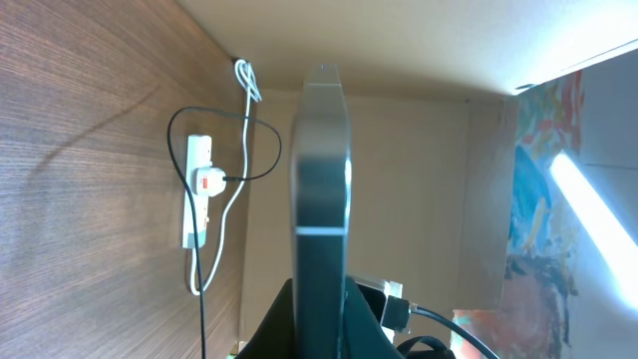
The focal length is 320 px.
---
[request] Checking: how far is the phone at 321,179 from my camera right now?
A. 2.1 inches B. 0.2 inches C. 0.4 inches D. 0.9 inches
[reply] A.
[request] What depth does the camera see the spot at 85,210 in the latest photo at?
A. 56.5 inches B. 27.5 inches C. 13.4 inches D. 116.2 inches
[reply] C.
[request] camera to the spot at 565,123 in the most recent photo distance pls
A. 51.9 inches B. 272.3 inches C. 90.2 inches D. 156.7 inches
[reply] C.
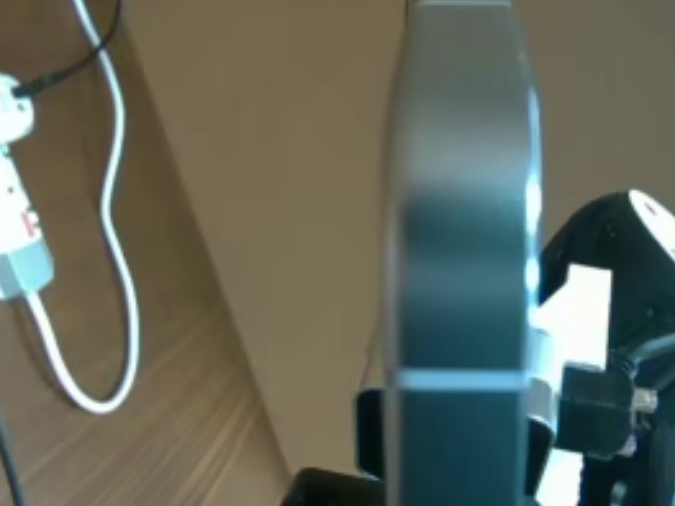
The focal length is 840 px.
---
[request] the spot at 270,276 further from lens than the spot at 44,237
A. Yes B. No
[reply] A.
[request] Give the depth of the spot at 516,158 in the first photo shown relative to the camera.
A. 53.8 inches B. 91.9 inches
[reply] B.
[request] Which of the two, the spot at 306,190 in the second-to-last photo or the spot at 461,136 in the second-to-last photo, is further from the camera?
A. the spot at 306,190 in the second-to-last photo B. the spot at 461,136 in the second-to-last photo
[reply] B.
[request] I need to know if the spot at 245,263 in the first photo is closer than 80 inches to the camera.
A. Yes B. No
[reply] A.
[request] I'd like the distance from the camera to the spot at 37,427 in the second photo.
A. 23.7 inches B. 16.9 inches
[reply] A.
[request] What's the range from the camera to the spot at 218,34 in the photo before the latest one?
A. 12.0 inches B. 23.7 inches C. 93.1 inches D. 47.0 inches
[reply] B.
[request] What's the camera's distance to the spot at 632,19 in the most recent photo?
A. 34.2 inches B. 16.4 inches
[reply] A.
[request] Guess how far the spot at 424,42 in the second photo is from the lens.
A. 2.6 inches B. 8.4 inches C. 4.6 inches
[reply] A.
